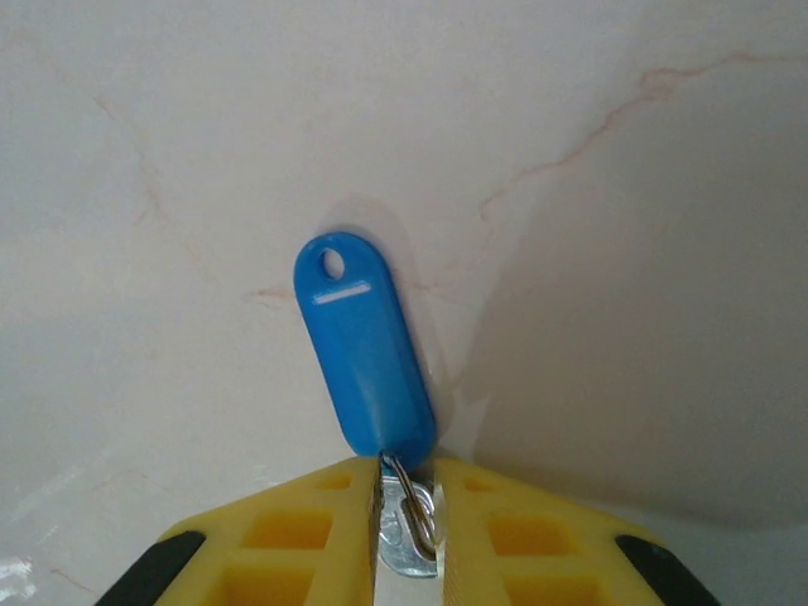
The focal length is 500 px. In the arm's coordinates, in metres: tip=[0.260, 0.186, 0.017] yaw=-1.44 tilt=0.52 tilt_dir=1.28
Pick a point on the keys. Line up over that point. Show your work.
Keys: at (364, 355)
Where the gripper would land: (408, 480)
Gap right in the image ≈ -0.009 m
Gap up in the image ≈ 0.024 m
Image right, in the arm's axes = (cos(yaw), sin(yaw)) = (cos(-1.44), sin(-1.44)) = (0.130, -0.991)
Image up, in the arm's axes = (-sin(yaw), cos(yaw)) = (0.991, 0.130)
Move = gap right × image right + gap up × image up = -0.009 × (0.130, -0.991) + 0.024 × (0.991, 0.130) = (0.023, 0.012) m
Goal = tip + move = (0.260, 0.186) + (0.023, 0.012) = (0.283, 0.198) m
Length of the move = √(0.023² + 0.012²) = 0.026 m
Already lined up (within 0.02 m)? 0.026 ≥ 0.02, so no
